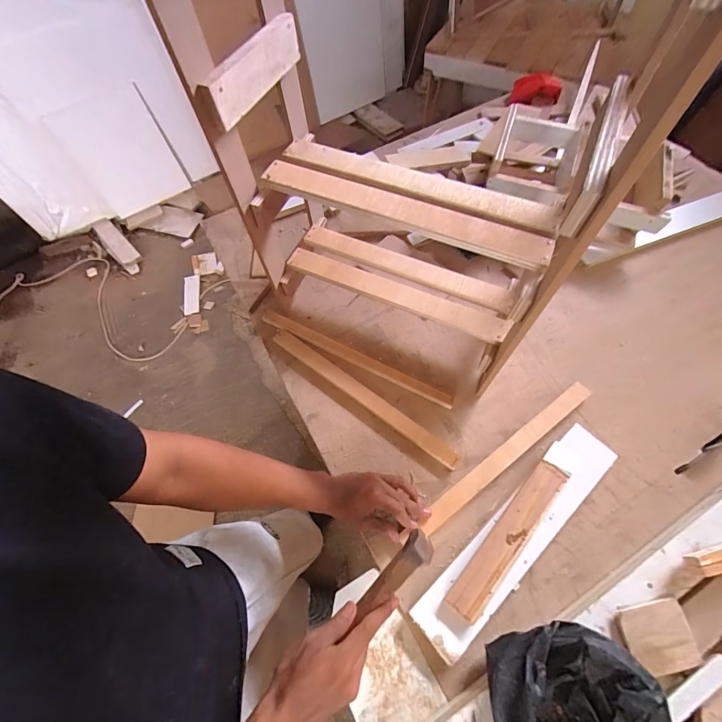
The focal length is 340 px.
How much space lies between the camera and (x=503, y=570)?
0.492m

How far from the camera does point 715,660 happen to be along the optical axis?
0.431 m

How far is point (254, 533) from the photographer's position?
0.604 metres

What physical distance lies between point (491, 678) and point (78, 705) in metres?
0.442

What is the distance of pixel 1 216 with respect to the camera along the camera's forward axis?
1.680m

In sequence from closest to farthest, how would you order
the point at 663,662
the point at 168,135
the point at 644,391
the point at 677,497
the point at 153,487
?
the point at 153,487 → the point at 663,662 → the point at 677,497 → the point at 644,391 → the point at 168,135

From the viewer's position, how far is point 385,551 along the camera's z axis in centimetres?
54.3

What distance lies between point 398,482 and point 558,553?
266 mm

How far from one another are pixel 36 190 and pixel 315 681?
2.325m

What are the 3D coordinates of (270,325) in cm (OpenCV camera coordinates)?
(-19.1, -7.6, 71.9)

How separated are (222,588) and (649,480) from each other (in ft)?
2.265

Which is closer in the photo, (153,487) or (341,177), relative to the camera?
(153,487)

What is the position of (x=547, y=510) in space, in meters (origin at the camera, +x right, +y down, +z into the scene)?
(0.293, 0.235, 0.537)

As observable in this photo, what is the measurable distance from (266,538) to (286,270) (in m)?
0.500

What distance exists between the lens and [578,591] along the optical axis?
1.667 ft

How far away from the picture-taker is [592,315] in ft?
2.344

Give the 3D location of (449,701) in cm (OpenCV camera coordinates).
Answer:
(11.9, 45.7, 45.8)

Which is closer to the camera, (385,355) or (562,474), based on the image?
(562,474)

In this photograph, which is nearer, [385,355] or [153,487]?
[153,487]

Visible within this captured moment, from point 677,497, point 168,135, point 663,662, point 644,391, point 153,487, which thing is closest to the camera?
point 153,487

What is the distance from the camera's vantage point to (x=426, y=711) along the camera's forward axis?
45.5cm

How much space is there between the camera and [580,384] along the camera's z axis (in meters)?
0.638

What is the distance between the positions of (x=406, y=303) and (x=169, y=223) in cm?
180.8
